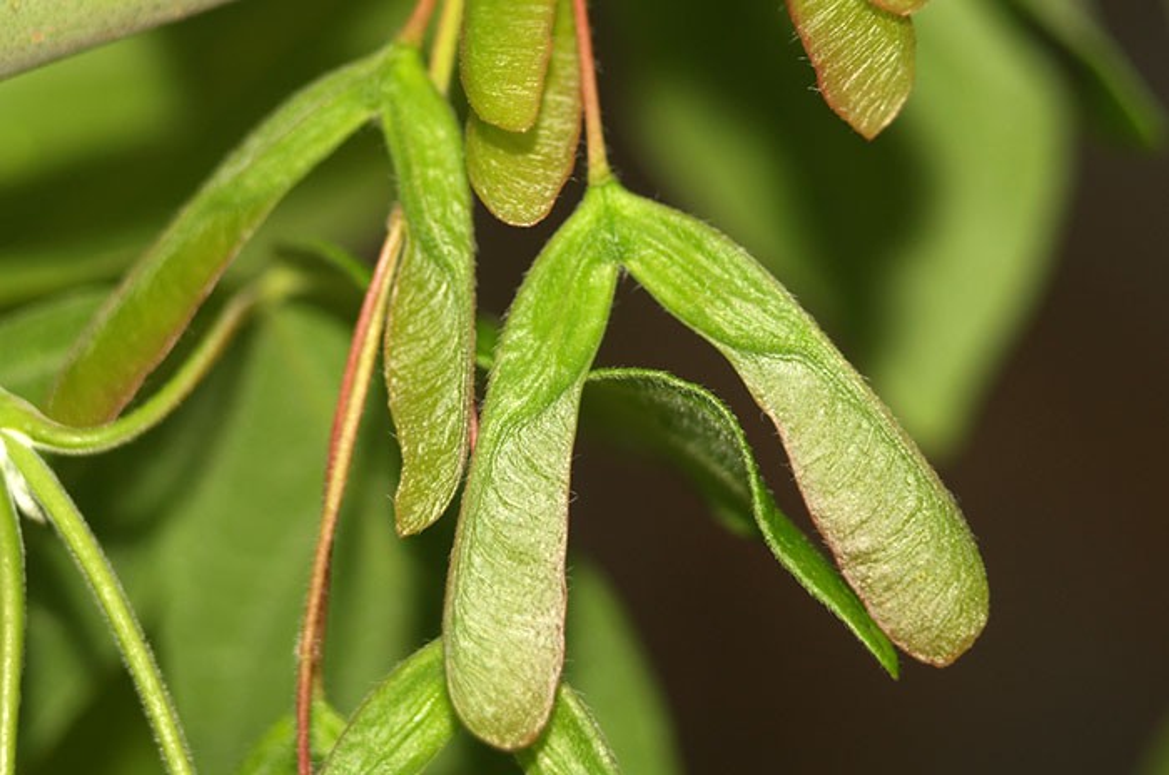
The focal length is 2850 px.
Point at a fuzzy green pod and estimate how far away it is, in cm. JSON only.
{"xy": [523, 490], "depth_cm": 15.4}
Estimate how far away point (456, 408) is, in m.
0.156
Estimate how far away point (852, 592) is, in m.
0.160
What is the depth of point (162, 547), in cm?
21.7
